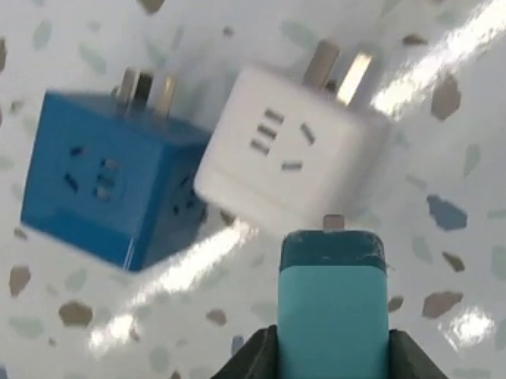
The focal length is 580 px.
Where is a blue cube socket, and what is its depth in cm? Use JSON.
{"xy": [108, 187], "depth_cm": 23.3}
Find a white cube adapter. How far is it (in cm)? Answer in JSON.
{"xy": [291, 150], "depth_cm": 21.7}
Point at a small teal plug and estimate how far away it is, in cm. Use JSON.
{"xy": [331, 341], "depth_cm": 13.4}
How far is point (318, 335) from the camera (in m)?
0.135
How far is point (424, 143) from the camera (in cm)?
26.3
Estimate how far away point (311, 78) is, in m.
0.248
